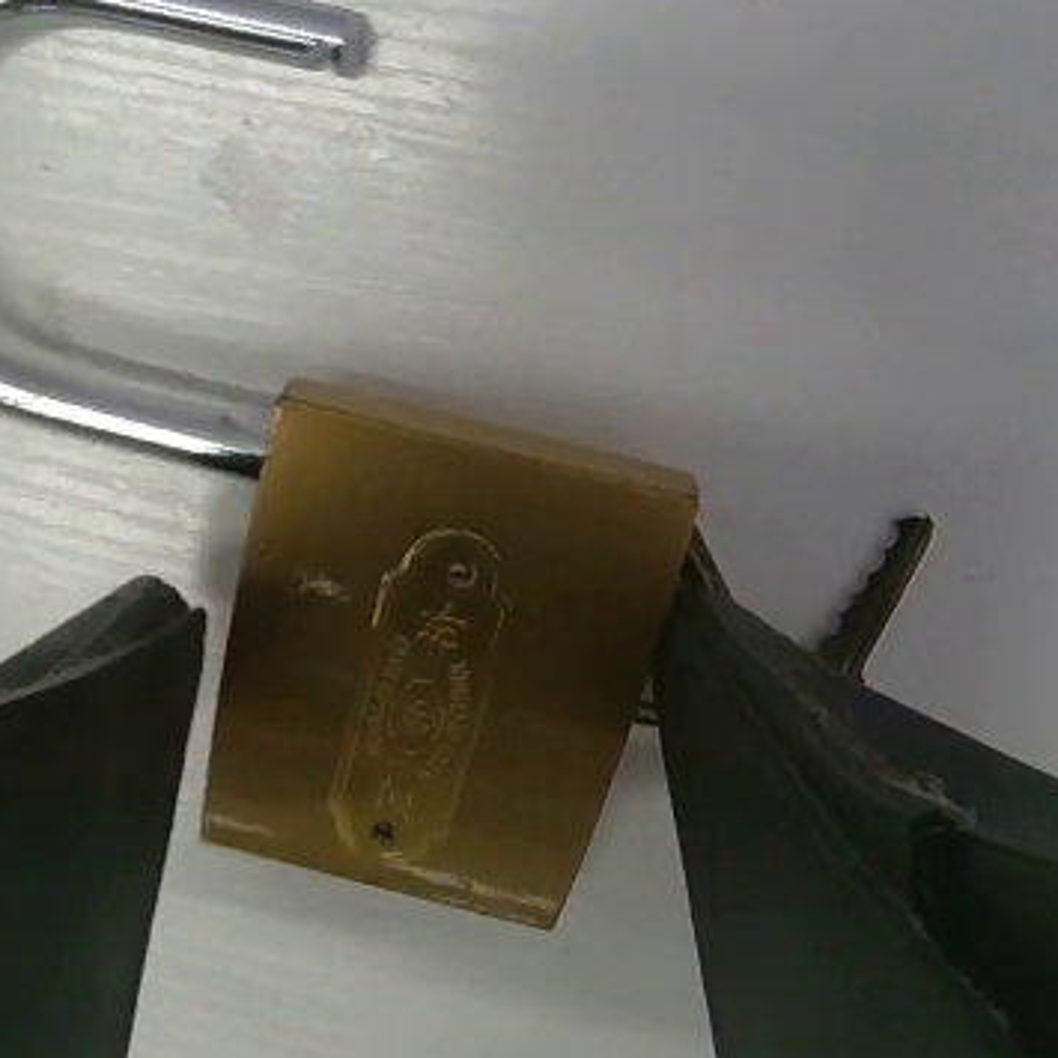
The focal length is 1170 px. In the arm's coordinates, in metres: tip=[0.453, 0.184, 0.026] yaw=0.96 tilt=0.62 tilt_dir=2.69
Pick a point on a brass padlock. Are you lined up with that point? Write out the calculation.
Brass padlock: at (460, 582)
Where the gripper would land if lowered vertically: (423, 602)
Offset right in the image ~ 0.005 m
Offset up in the image ~ 0.006 m
Image right, in the arm's axes = (cos(yaw), sin(yaw)) = (cos(0.96), sin(0.96)) = (0.574, 0.819)
Image up, in the arm's axes = (-sin(yaw), cos(yaw)) = (-0.819, 0.574)
Move = offset right * image right + offset up * image up = 0.005 * (0.574, 0.819) + 0.006 * (-0.819, 0.574) = (-0.002, 0.008) m
New position = tip + move = (0.453, 0.184) + (-0.002, 0.008) = (0.451, 0.192) m
Distance to move = sqrt((-0.002)**2 + 0.008**2) = 0.008 m
Lined up (within 0.02 m)? 0.008 < 0.02, so yes
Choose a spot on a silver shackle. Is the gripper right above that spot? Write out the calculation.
Silver shackle: at (189, 418)
Where the gripper would land if lowered vertically: (423, 602)
Offset right in the image ~ -0.033 m
Offset up in the image ~ 0.021 m
Image right, in the arm's axes = (cos(yaw), sin(yaw)) = (cos(0.96), sin(0.96)) = (0.574, 0.819)
Image up, in the arm's axes = (-sin(yaw), cos(yaw)) = (-0.819, 0.574)
Move = offset right * image right + offset up * image up = -0.033 * (0.574, 0.819) + 0.021 * (-0.819, 0.574) = (-0.036, -0.015) m
New position = tip + move = (0.453, 0.184) + (-0.036, -0.015) = (0.417, 0.169) m
Distance to move = sqrt((-0.036)**2 + (-0.015)**2) = 0.039 m
Lined up (within 0.02 m)? 0.039 >= 0.02, so no
